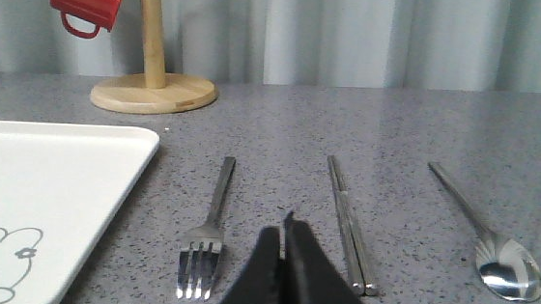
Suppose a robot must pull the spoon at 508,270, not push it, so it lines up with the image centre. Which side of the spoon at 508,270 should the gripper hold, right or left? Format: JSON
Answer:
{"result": "left"}
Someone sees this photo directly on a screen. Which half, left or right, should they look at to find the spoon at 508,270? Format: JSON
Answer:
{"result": "right"}
